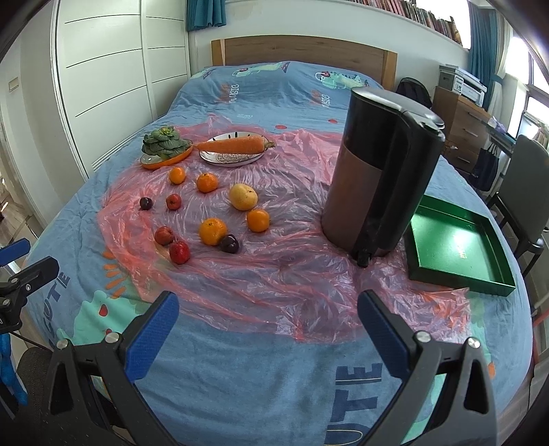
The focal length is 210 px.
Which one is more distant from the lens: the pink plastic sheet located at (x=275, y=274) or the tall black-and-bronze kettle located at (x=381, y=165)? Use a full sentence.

Of the two, the pink plastic sheet located at (x=275, y=274) and the tall black-and-bronze kettle located at (x=381, y=165), the farther is the pink plastic sheet.

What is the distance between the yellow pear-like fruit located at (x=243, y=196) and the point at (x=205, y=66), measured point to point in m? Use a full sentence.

Taking depth into account, the yellow pear-like fruit located at (x=243, y=196) and the point at (x=205, y=66) are 1.911 m apart.

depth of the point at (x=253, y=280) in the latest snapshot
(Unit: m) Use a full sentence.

The camera is separated from the point at (x=253, y=280) in the latest snapshot by 0.283 m.

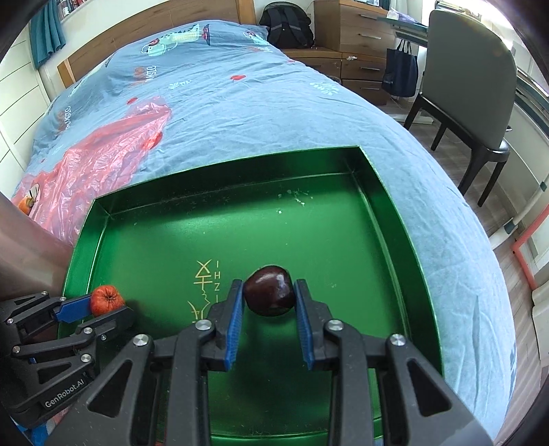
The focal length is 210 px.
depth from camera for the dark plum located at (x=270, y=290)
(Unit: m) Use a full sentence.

The distance between the lens and the dark plum located at (x=270, y=290) is 0.102 m.

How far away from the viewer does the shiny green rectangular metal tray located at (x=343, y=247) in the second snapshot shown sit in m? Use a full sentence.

The depth of the shiny green rectangular metal tray located at (x=343, y=247) in the second snapshot shown is 0.155 m.

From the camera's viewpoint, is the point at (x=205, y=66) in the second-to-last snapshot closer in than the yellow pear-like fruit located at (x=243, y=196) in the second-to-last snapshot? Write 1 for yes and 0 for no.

0

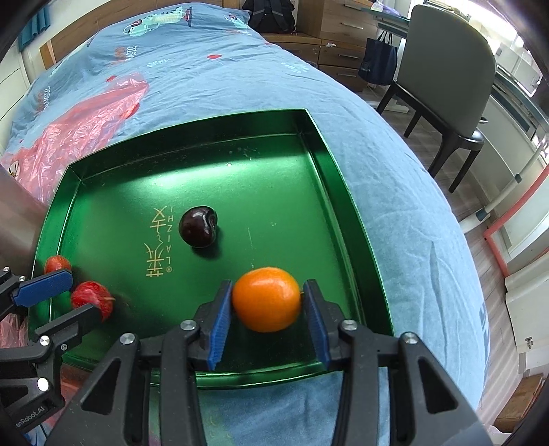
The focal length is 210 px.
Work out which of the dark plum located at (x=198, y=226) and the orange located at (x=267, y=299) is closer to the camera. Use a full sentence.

Looking at the dark plum located at (x=198, y=226) and the orange located at (x=267, y=299), the camera sits closer to the orange.

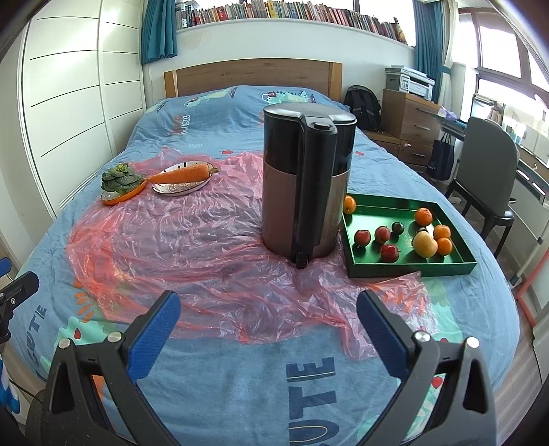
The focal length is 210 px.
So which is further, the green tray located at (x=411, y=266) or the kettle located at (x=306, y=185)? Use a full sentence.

Between the green tray located at (x=411, y=266) and the kettle located at (x=306, y=185), the object deeper in the scene is the green tray.

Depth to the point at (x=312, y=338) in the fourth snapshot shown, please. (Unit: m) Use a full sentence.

The camera sees the point at (x=312, y=338) in the fourth snapshot shown at a depth of 0.240 m.

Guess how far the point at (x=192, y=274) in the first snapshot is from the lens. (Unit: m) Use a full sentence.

The distance between the lens and the point at (x=192, y=274) in the first snapshot is 0.288 m.

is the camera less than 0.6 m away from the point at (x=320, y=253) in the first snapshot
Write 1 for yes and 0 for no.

1

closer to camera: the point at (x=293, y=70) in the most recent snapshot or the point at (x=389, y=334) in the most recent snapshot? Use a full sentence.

Comparing the point at (x=293, y=70) in the most recent snapshot with the point at (x=389, y=334) in the most recent snapshot, the nearer to the camera is the point at (x=389, y=334) in the most recent snapshot.

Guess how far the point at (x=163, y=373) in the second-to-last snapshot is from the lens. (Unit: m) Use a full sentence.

The depth of the point at (x=163, y=373) in the second-to-last snapshot is 0.051 m.

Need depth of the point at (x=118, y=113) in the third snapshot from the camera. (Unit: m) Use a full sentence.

Looking through the camera, the point at (x=118, y=113) in the third snapshot is about 0.246 m away.

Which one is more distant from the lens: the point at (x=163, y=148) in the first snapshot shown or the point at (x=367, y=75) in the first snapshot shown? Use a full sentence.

As for the point at (x=163, y=148) in the first snapshot shown and the point at (x=367, y=75) in the first snapshot shown, the farther away is the point at (x=367, y=75) in the first snapshot shown.

